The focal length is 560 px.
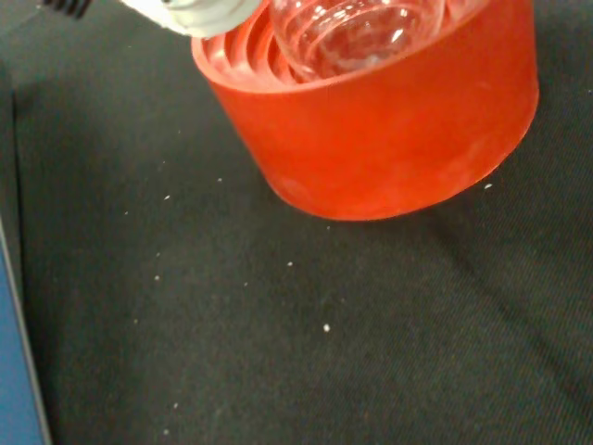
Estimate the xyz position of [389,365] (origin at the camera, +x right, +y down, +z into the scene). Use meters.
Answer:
(0.021, 0.034, 0.135)

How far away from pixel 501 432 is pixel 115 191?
16.1cm

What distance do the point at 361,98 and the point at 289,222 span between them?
56 millimetres

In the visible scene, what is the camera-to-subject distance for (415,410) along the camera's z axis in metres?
0.126

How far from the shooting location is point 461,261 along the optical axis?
0.145 m

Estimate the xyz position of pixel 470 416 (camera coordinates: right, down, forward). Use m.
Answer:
(0.036, 0.041, 0.121)

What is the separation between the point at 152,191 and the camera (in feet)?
0.690

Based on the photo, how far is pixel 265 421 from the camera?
0.450 ft

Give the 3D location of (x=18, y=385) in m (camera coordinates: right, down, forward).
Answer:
(-0.069, 0.040, 0.140)

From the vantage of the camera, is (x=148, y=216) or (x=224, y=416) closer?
(x=224, y=416)

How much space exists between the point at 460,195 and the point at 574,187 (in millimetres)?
28

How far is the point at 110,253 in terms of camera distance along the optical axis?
0.196 meters

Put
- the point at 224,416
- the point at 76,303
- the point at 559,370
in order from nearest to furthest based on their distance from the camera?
the point at 559,370 < the point at 224,416 < the point at 76,303

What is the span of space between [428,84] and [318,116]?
2.7cm

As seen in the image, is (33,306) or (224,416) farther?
(33,306)

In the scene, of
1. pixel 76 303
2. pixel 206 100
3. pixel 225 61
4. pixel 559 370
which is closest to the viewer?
pixel 559 370

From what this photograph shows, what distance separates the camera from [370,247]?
6.24 inches

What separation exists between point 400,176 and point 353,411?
6.1 centimetres

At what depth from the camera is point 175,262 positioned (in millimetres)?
182

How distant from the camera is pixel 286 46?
0.539ft

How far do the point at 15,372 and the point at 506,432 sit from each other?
0.116 m

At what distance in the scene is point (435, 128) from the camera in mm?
141

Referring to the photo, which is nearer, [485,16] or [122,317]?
[485,16]
